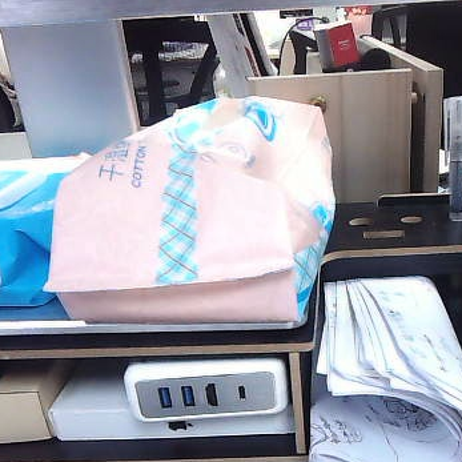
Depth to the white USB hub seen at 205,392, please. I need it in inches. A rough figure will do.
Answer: 12 in
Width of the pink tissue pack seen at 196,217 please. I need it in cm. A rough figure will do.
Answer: 14 cm
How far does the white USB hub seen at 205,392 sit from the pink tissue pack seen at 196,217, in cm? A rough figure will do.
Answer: 9 cm
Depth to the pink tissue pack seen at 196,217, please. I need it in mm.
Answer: 264 mm
